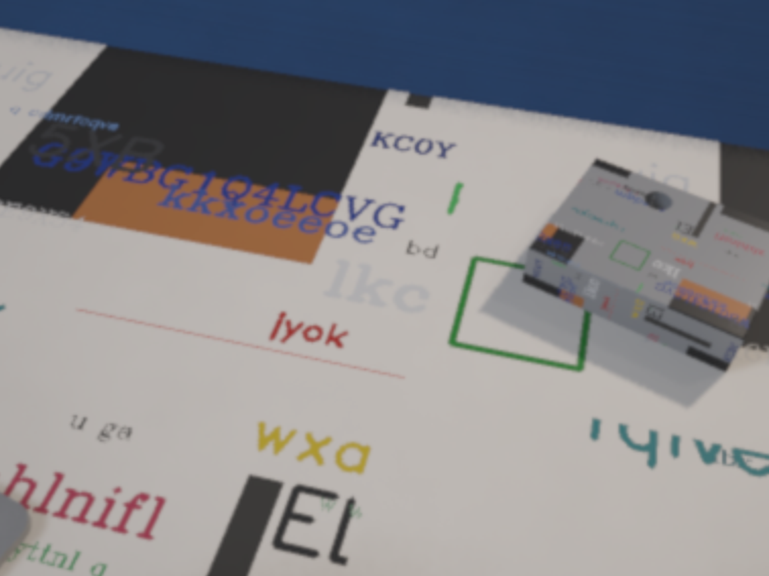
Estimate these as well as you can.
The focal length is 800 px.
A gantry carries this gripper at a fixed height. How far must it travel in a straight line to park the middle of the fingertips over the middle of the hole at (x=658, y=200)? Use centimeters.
18.9 cm
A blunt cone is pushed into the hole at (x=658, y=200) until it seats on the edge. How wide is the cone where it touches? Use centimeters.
0.9 cm
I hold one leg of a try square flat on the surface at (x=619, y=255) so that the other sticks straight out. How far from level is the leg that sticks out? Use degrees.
90°
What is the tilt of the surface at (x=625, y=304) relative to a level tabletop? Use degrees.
90°
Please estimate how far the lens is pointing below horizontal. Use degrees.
47°
